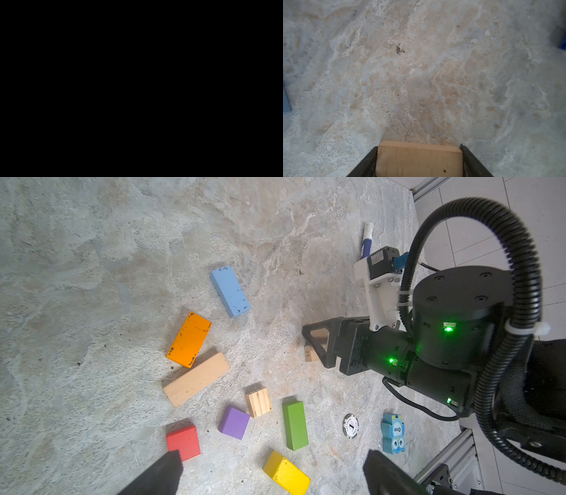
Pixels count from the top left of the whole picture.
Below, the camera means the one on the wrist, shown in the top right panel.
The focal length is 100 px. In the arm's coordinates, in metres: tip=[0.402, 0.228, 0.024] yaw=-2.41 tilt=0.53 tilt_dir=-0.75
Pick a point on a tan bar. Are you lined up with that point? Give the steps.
Tan bar: pixel (419, 159)
Going straight down, the gripper lands at: (418, 152)
Gap right in the picture: about 0.002 m
Gap up in the picture: about 0.001 m
Picture right, in the arm's axes = (cos(yaw), sin(yaw)) = (cos(-2.41), sin(-2.41)) = (-0.744, -0.668)
Picture up, in the arm's axes = (-sin(yaw), cos(yaw)) = (0.668, -0.744)
Move = gap right * picture right + gap up * picture up = 0.002 * (-0.744, -0.668) + 0.001 * (0.668, -0.744) = (-0.001, -0.002) m
New position = tip + move = (0.402, 0.228) + (-0.001, -0.002) = (0.401, 0.226) m
Distance to move = sqrt((-0.001)^2 + (-0.002)^2) = 0.002 m
Lined up (within 0.02 m)? 0.002 < 0.02, so yes
